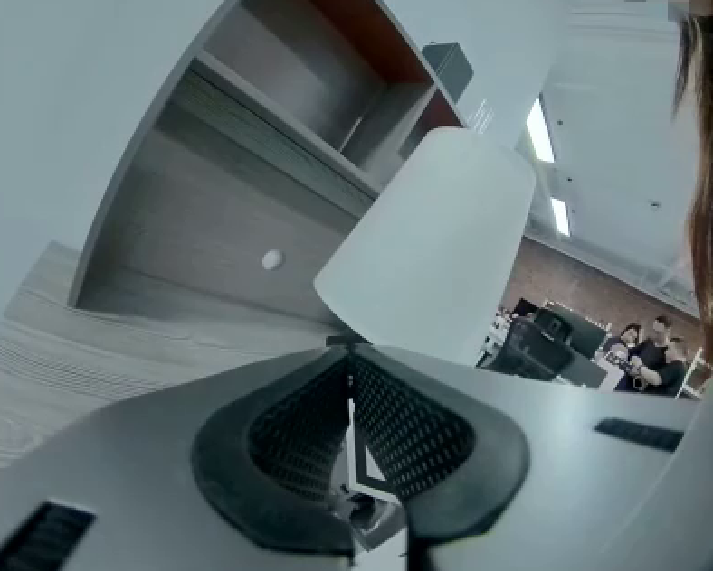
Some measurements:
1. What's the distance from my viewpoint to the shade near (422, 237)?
18.3 cm
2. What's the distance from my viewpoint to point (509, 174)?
18.1 cm
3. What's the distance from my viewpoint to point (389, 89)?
41.6 cm
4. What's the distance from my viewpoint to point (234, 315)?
48.7 cm
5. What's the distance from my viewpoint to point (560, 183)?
308.0 cm
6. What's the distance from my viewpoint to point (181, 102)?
27.7 cm
